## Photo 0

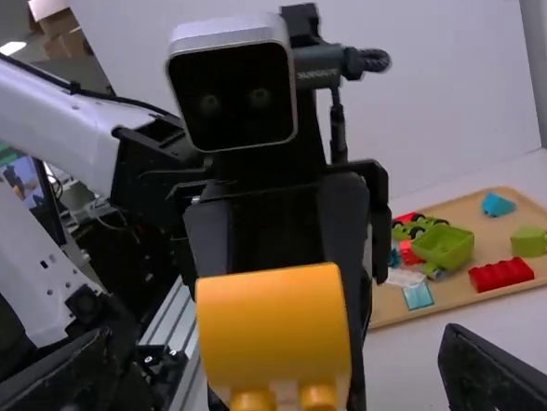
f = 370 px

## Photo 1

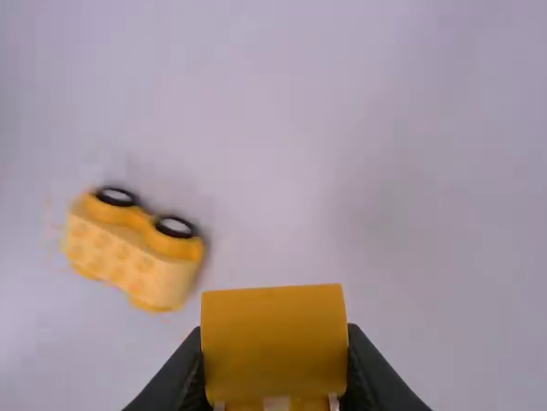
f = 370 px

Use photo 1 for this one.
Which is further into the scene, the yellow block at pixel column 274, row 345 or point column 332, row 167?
point column 332, row 167
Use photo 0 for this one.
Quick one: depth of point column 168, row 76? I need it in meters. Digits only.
0.126
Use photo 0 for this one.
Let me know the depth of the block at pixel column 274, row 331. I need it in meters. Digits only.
0.074
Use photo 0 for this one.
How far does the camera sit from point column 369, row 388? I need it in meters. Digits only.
0.390
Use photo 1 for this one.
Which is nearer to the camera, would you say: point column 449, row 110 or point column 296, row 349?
point column 296, row 349
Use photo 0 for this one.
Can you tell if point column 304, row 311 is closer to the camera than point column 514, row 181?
yes
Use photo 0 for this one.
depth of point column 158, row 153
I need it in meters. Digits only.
0.232
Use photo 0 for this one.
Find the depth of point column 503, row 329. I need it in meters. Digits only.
0.390
